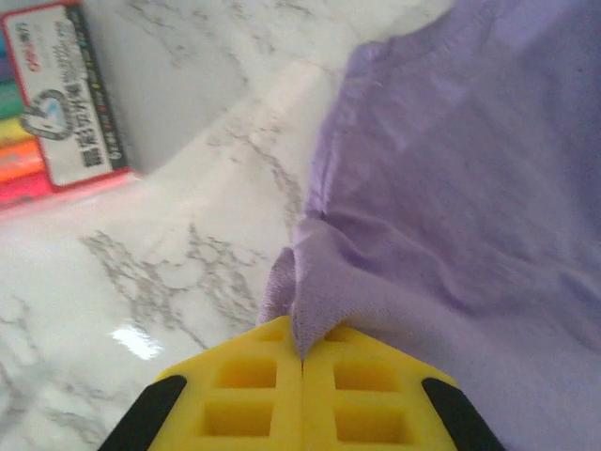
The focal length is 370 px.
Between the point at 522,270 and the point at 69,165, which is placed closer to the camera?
the point at 69,165

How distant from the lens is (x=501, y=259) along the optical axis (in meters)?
0.205

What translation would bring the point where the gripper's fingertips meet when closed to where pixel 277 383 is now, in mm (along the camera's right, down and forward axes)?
(-5, -2, -31)

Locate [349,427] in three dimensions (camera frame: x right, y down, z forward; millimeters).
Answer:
(9, 34, 61)

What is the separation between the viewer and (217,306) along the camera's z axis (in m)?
0.196

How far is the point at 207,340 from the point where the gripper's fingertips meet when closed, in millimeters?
116

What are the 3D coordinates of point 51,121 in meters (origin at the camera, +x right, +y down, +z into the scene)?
(-0.119, -0.049, 0.175)

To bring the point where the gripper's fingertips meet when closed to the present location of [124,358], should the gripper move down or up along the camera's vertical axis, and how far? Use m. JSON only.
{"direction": "down", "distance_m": 0.041}

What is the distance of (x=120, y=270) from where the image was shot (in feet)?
0.632

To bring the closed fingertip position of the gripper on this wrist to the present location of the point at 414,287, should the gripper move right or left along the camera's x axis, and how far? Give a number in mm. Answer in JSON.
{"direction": "right", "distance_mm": 60}

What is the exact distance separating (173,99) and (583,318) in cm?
25.8

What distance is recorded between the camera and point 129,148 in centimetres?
19.5

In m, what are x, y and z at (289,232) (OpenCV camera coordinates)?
(-0.005, 0.005, 0.201)

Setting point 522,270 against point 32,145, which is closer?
point 32,145

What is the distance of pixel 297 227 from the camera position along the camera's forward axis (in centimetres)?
19.6

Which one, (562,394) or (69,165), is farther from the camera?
(562,394)

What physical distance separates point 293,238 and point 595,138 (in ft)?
0.608

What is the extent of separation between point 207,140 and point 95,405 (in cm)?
15.0

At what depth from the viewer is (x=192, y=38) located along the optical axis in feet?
0.659

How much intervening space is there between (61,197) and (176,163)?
0.058 meters

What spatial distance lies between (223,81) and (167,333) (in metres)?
0.139

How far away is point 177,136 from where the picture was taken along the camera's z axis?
0.198 m

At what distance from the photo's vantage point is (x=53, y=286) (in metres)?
0.189

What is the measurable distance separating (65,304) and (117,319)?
28 mm

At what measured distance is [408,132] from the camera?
20.6 cm
